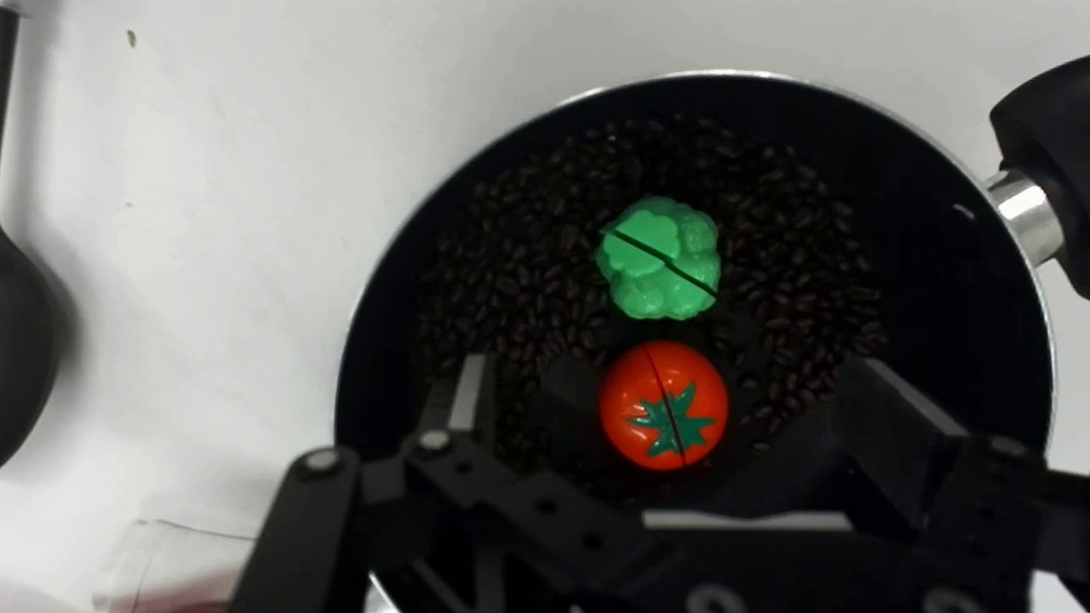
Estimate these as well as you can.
1. Width of the red toy tomato please. I need it in centimeters. A rough figure will do.
6
2. What's the green toy broccoli's width (centimeters)? A rough figure will do.
5
3. Give me the depth of the green toy broccoli. I need it in centimeters. A rough figure will do.
24
